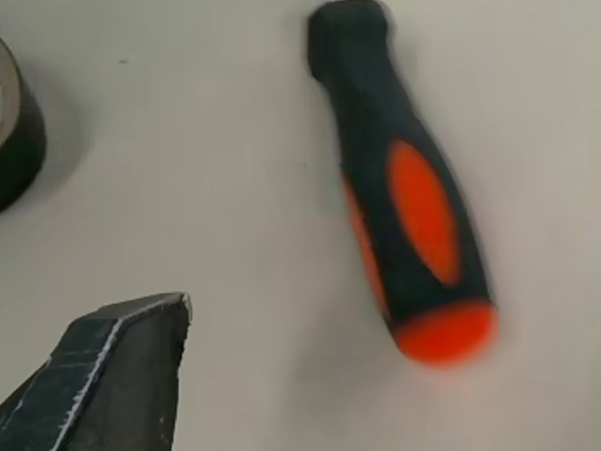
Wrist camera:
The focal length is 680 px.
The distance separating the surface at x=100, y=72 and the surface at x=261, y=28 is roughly 5 cm.
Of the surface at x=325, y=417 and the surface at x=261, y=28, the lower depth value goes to the surface at x=325, y=417.
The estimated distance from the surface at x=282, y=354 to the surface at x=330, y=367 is 1 cm.
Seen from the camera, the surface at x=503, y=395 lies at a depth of 15 cm.
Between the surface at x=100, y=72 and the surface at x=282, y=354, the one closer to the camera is the surface at x=282, y=354.
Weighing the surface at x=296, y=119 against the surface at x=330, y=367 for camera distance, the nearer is the surface at x=330, y=367.
